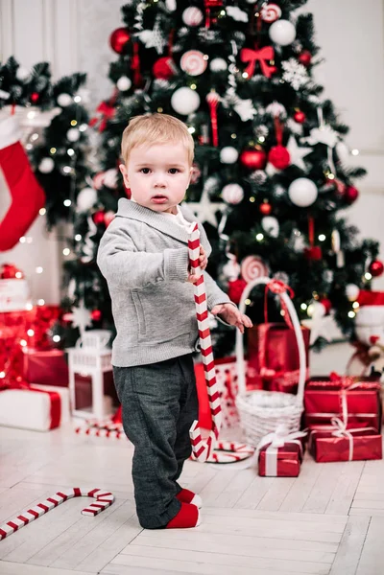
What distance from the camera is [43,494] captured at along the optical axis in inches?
83.3

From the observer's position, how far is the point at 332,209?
3051mm

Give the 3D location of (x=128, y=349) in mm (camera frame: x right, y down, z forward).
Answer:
(-160, 155, 1812)

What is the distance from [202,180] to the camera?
3023 millimetres

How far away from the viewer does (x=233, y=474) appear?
225 cm

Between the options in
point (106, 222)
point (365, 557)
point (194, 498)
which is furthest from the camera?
point (106, 222)

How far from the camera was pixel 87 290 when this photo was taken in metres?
3.14

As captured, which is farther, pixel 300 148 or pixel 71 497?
pixel 300 148

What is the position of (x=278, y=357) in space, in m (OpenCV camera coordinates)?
(0.34, 0.27, 2.81)

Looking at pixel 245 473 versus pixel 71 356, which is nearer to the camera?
pixel 245 473

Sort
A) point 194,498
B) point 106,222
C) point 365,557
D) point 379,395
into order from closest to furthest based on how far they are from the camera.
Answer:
point 365,557
point 194,498
point 379,395
point 106,222

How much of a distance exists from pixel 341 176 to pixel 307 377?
902 millimetres

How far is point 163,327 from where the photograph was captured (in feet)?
5.96

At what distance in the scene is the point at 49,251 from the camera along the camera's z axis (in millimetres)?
3789

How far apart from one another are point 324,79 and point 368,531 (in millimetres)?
3197

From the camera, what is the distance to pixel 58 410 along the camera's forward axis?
2.85 m

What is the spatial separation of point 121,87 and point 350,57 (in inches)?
73.0

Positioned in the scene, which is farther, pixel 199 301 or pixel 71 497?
pixel 71 497

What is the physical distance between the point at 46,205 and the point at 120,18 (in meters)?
1.01

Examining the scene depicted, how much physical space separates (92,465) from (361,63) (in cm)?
309

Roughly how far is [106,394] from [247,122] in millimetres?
1289

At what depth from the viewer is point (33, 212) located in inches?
130

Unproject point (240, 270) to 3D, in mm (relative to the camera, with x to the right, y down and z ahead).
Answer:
(197, -68, 2936)
